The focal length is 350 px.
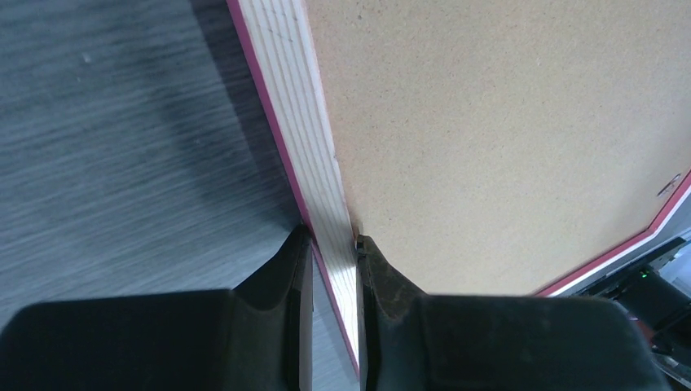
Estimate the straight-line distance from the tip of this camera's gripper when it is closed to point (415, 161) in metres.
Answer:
0.05

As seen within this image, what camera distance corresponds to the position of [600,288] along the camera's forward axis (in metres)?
0.45

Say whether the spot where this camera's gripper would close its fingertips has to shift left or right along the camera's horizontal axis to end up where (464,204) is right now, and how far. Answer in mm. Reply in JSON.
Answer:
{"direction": "right", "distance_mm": 66}

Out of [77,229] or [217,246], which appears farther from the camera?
[217,246]

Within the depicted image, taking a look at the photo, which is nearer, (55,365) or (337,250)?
(55,365)

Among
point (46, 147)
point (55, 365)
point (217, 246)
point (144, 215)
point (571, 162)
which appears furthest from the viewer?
point (571, 162)

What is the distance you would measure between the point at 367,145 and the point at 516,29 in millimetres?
68

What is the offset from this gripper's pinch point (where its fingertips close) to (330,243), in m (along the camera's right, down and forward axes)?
(-0.003, 0.002, 0.000)

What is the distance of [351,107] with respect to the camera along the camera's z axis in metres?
0.12

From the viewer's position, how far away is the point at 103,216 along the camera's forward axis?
0.11 m

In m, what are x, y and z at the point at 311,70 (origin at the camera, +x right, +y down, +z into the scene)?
(-0.010, -0.036, 0.101)

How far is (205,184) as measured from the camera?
119mm

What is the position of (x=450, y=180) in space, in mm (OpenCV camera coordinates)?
(50, -7, 168)

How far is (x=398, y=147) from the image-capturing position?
0.14 m

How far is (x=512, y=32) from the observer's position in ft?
0.42

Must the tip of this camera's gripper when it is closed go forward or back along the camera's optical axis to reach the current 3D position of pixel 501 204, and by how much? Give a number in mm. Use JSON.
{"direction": "forward", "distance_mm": 52}

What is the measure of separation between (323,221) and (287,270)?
0.04 metres

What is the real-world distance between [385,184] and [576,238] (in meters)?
0.23

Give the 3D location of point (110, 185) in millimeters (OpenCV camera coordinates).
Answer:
(-71, -3, 105)

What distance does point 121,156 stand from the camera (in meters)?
0.10

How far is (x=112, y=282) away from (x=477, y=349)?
13.6 centimetres

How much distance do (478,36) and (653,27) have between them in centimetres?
10.6

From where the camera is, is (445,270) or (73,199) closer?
(73,199)

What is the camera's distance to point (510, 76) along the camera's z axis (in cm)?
14.1

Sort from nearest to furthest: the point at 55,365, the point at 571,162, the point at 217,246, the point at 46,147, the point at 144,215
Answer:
1. the point at 55,365
2. the point at 46,147
3. the point at 144,215
4. the point at 217,246
5. the point at 571,162

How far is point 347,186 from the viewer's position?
0.461 feet

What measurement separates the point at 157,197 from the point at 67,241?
30 mm
